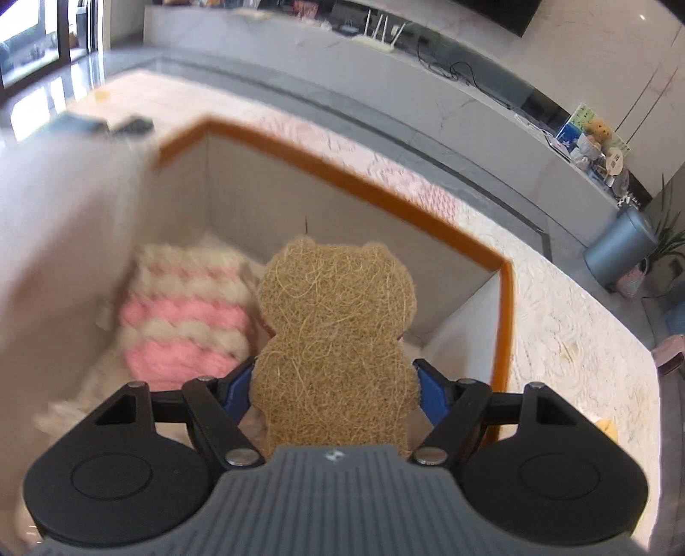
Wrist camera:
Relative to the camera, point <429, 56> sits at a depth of 125.2 centimetres.
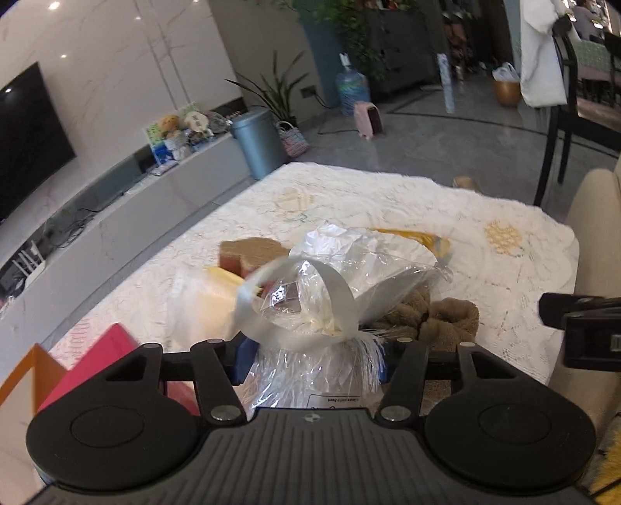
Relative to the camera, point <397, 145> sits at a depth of 155.8 centimetres.
